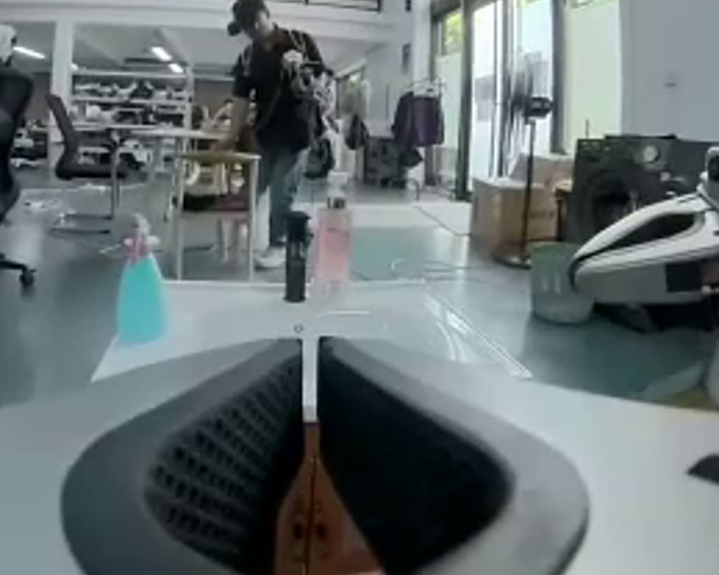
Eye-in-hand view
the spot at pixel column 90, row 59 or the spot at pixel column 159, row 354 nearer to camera the spot at pixel column 159, row 354
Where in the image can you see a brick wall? not found
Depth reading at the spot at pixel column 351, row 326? 2.7 feet
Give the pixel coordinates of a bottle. column 142, row 287
